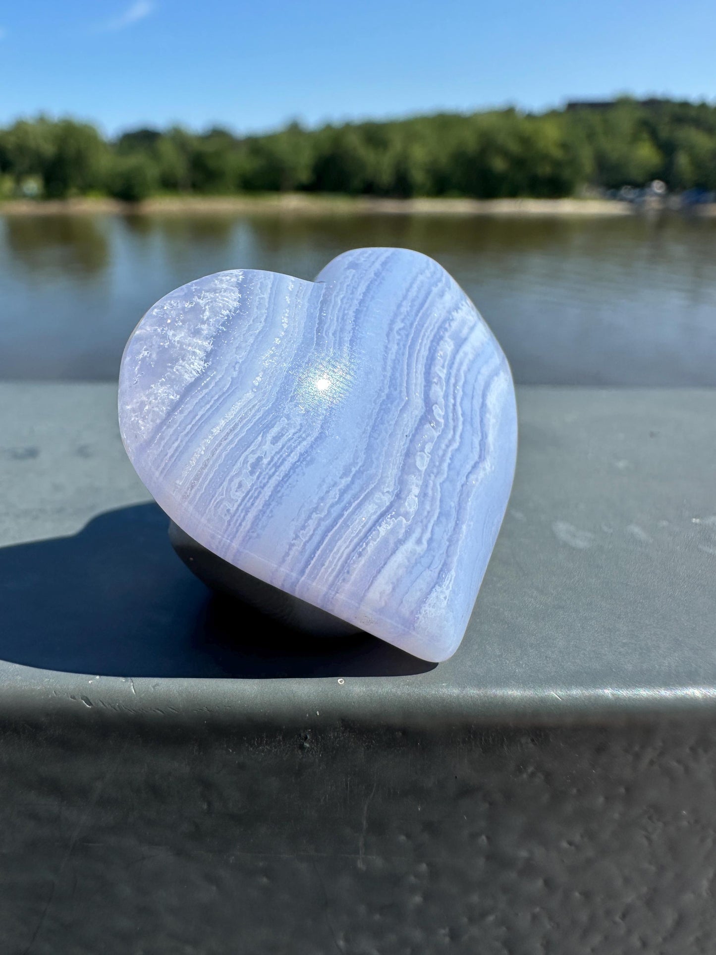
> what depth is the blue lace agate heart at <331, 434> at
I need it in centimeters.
12.4
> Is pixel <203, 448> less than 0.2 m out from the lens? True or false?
true
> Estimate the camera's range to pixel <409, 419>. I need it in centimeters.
13.0
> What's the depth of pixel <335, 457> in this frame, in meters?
0.123
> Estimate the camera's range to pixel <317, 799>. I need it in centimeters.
12.4
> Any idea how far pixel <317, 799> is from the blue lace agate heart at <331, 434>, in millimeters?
45
